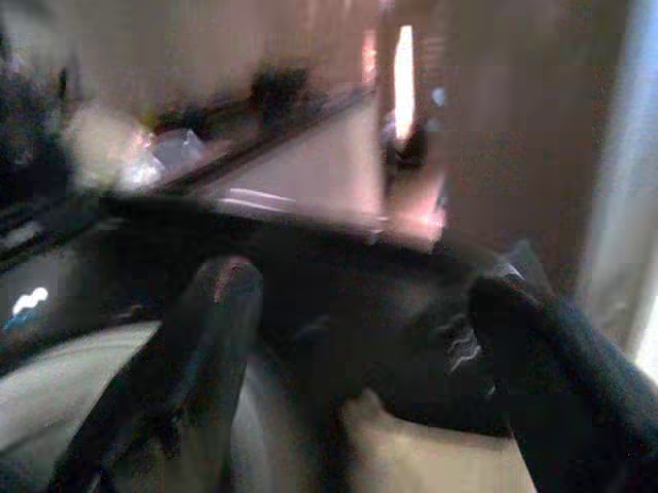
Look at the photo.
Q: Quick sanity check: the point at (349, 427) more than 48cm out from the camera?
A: Nope.
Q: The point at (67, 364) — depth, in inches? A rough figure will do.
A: 15in.
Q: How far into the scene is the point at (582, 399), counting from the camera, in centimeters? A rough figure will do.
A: 6cm.
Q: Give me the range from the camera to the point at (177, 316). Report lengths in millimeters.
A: 73mm.
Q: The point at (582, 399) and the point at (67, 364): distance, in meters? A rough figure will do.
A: 0.44m.
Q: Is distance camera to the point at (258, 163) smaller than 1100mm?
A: Yep.
